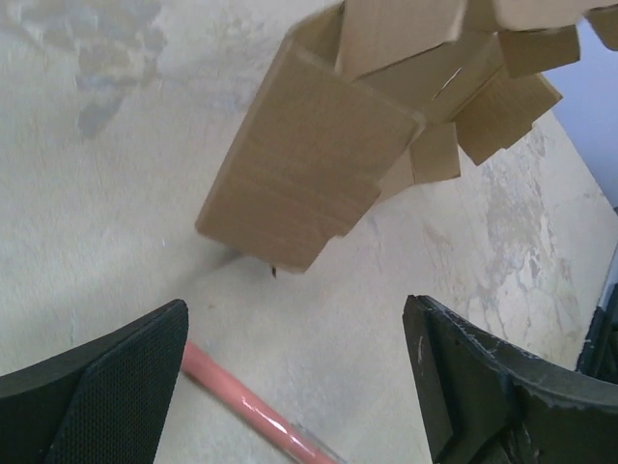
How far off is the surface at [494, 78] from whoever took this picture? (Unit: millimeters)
The camera sees the surface at [494, 78] at a depth of 287 mm.
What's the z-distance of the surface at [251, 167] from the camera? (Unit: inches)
The surface at [251, 167] sits 6.0 in from the camera.
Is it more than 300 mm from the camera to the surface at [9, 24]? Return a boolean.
false
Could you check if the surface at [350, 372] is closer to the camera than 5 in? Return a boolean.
false
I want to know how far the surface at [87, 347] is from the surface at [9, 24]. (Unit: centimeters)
distance from the surface at [87, 347] to the surface at [9, 24] is roughly 20.2 cm
